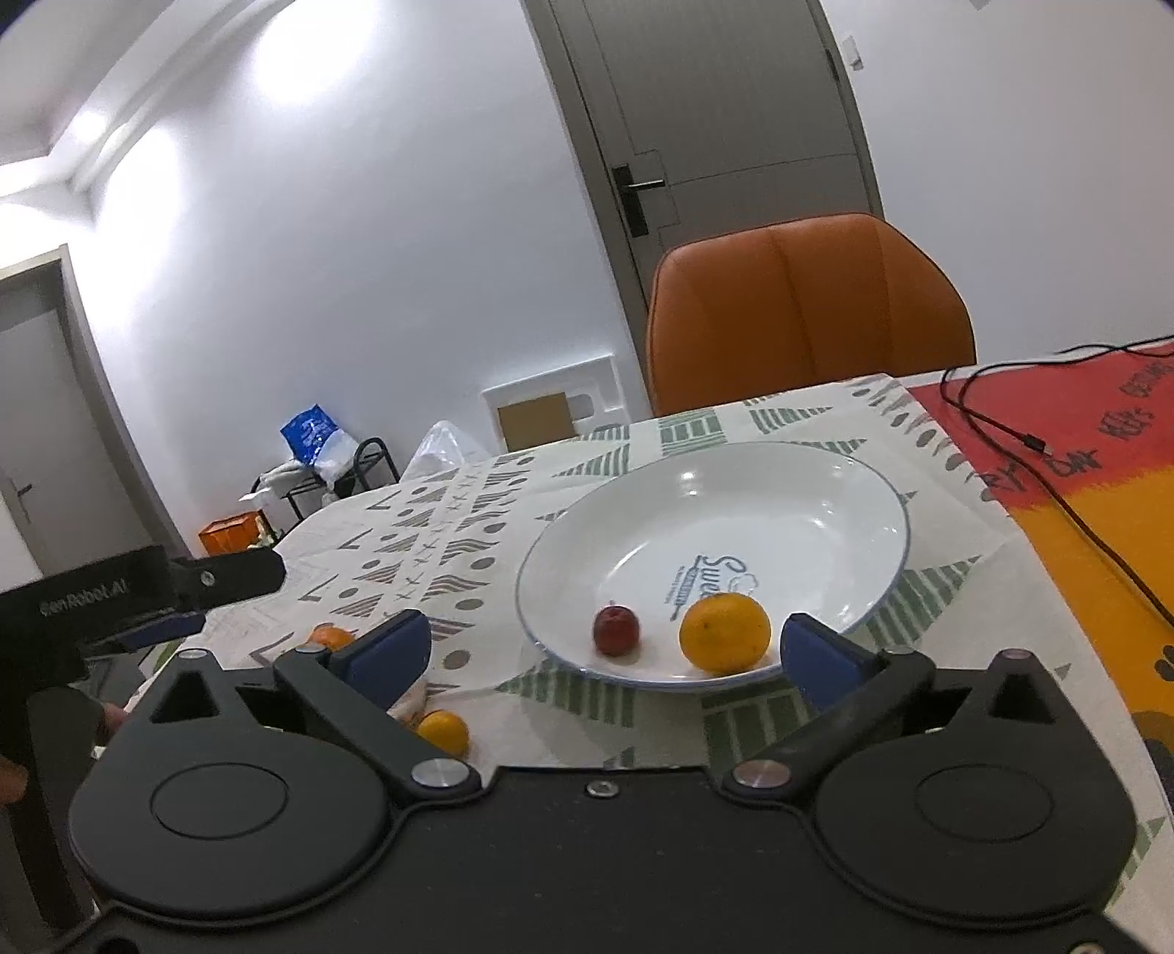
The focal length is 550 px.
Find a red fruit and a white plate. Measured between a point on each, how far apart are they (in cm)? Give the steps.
Red fruit: at (617, 627), depth: about 25.8 cm
White plate: at (797, 528), depth: about 30.8 cm
Offset in the image plane: about 11.5 cm
Depth offset = 30.8 - 25.8 = 5.0 cm
Distance = sqrt(offset in the image plane^2 + depth offset^2) = sqrt(11.5^2 + 5.0^2) = 12.5 cm
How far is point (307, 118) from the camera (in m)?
1.420
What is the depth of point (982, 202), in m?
0.854
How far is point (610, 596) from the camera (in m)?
0.309
